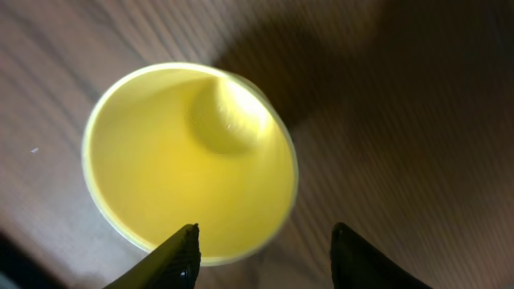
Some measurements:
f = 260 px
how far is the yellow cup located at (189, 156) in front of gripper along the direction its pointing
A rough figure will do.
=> 6 cm.
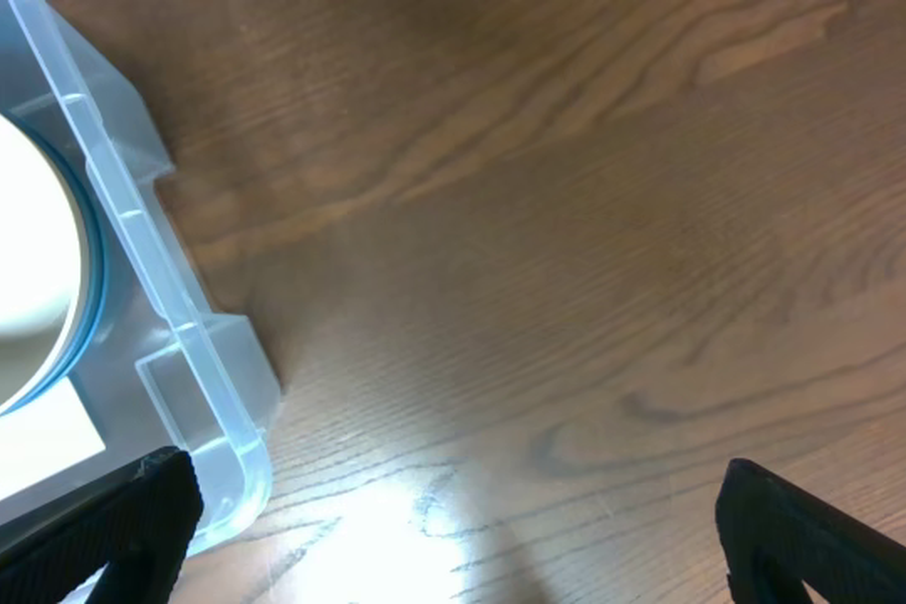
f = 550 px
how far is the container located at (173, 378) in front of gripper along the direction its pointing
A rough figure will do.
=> 22 cm.
